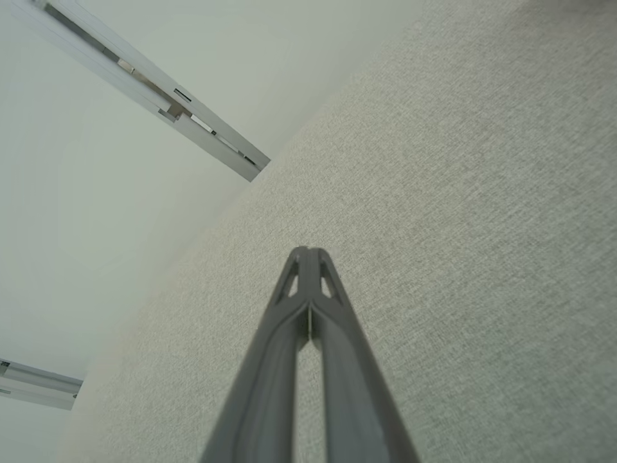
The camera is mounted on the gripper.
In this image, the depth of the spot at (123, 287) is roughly 33.5 in.
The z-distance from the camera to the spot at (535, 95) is 6.8 in.
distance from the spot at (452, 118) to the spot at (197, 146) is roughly 23.2 in
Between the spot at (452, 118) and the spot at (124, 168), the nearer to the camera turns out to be the spot at (452, 118).
